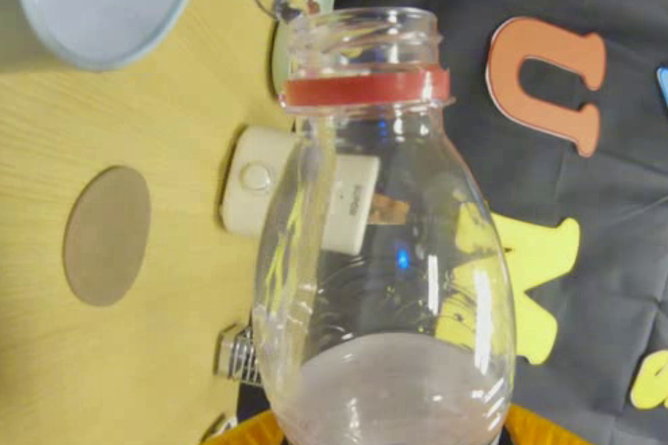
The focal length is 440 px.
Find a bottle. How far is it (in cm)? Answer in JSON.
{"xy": [380, 323], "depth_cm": 8.4}
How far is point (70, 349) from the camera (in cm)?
23.5
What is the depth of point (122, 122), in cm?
25.5
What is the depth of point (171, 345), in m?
0.387
